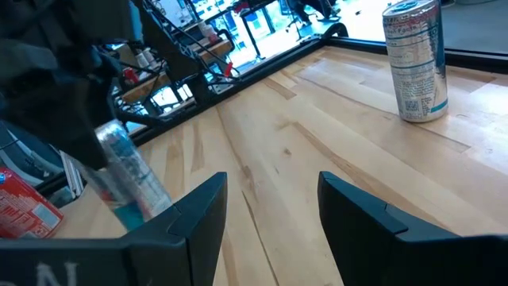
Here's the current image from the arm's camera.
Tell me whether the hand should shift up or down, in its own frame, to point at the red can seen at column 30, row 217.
Down.
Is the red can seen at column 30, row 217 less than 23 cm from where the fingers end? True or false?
False.
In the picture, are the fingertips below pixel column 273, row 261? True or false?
False.
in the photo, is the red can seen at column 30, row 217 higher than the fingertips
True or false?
False.
